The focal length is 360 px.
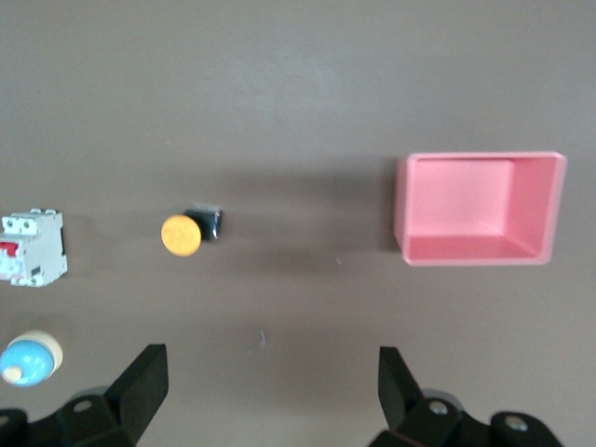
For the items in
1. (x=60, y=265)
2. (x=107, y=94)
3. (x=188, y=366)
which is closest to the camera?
(x=107, y=94)

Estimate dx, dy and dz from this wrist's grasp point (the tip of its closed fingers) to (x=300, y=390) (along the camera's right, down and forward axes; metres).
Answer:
(0.011, 0.162, 0.317)

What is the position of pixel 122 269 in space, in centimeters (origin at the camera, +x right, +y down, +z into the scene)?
(-21.7, 5.4, 43.7)

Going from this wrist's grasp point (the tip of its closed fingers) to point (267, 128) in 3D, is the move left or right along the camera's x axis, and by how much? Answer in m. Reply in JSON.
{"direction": "left", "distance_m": 0.025}

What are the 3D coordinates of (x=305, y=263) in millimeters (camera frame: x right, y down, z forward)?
(7, 46, 435)

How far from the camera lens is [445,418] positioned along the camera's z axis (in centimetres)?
10.0

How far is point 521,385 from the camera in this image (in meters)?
0.48

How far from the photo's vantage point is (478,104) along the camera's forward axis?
1.272 feet

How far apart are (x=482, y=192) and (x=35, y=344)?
22.39 inches

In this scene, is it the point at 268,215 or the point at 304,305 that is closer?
the point at 268,215

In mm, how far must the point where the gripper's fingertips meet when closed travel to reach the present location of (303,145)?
278

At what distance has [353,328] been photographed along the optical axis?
45.7 cm

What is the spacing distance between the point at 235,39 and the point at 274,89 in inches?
2.51

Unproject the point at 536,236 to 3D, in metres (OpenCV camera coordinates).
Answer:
(0.244, 0.011, 0.369)

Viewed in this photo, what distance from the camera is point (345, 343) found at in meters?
0.46

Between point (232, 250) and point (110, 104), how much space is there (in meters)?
0.21

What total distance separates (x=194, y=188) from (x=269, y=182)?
0.09m

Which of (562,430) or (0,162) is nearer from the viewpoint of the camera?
(0,162)

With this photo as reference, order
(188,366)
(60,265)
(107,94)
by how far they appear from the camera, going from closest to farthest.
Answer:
(107,94) → (60,265) → (188,366)

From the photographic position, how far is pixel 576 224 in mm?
422

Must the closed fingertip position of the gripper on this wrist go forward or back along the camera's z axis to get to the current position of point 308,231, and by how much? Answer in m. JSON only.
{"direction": "forward", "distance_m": 0.260}

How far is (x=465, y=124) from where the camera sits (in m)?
0.39

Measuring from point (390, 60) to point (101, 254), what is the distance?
0.40m

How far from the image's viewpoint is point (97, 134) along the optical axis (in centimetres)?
39.6

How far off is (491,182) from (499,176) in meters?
0.01

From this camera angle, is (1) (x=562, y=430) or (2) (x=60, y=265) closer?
(2) (x=60, y=265)

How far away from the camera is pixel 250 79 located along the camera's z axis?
0.38 m
